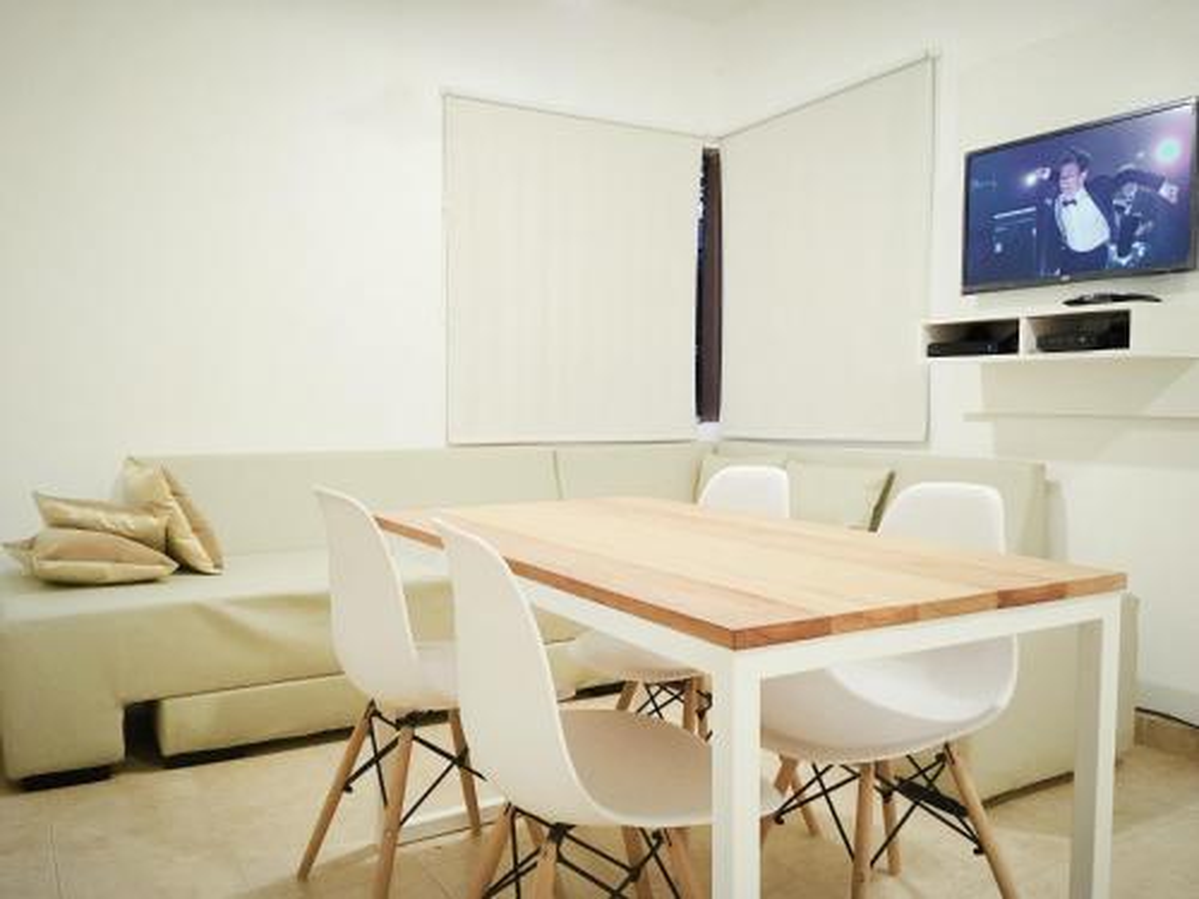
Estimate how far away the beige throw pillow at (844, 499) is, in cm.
361.9
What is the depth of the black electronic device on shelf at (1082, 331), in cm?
288.7
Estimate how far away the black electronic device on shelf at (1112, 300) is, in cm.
286.5
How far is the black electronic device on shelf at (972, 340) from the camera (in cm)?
320.9
